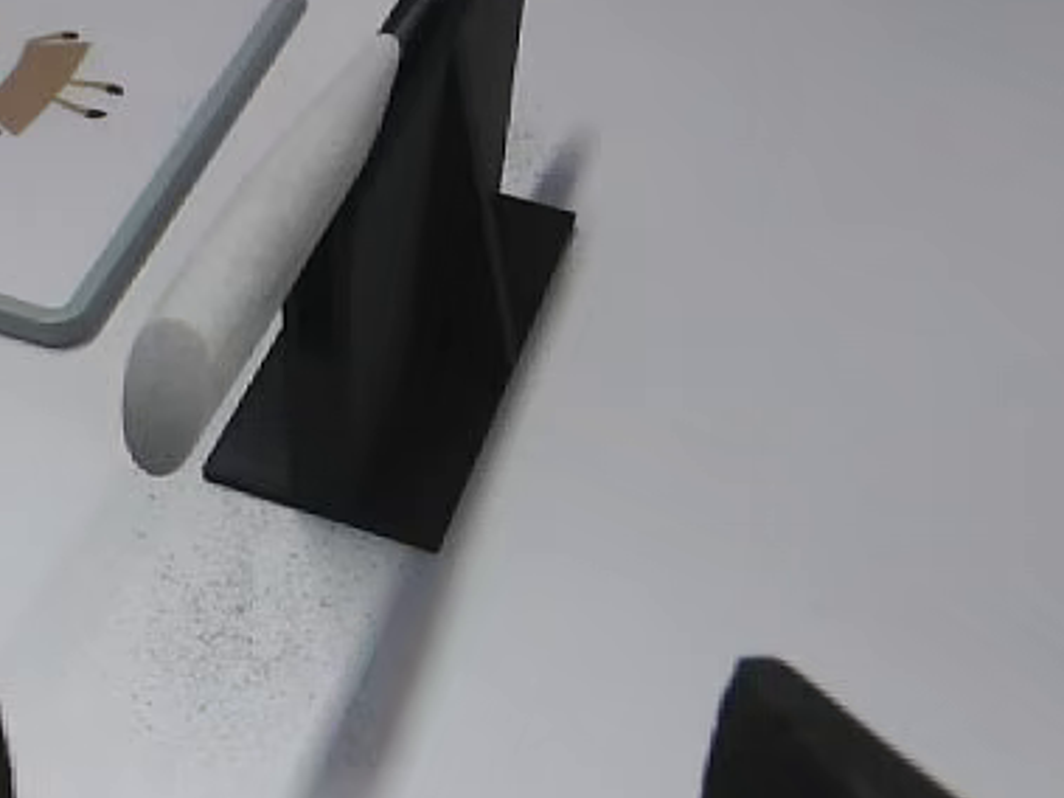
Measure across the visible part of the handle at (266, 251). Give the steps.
True span ≈ 2.0 cm
Edge pixels: (218, 223), (298, 271)
Span in pixels = √((298 − 218)² + (271 − 223)²) = 93 px
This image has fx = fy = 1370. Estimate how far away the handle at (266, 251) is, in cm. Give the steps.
Distance from the camera = focal length × true span / span in pixels = 1370 × 2.0 / 93 = 29.5 cm
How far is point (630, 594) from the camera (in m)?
0.409
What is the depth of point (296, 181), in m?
0.297
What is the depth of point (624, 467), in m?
0.436
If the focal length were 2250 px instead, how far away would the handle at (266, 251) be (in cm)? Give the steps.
Distance from the camera = focal length × true span / span in pixels = 2250 × 2.0 / 93 = 48.4 cm
